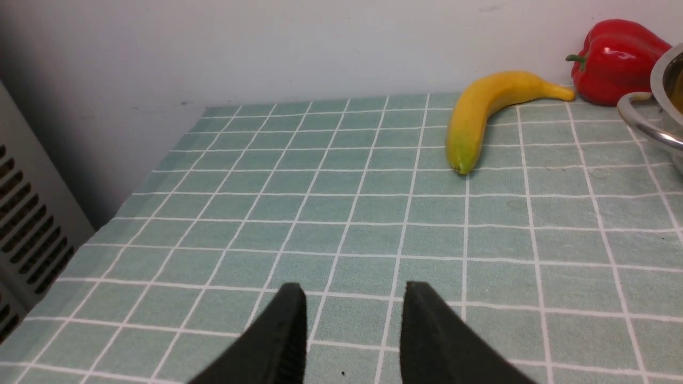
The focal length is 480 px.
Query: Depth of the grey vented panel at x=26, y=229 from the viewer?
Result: 21.4 inches
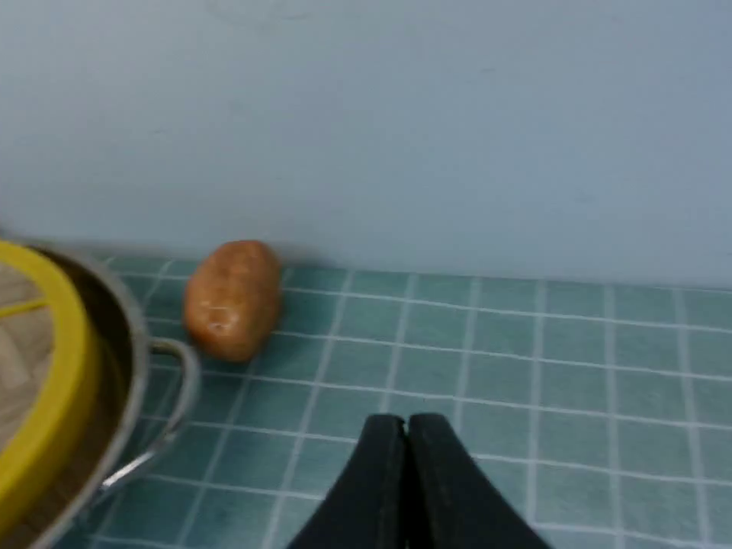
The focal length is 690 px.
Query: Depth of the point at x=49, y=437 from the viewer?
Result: 13.3 inches
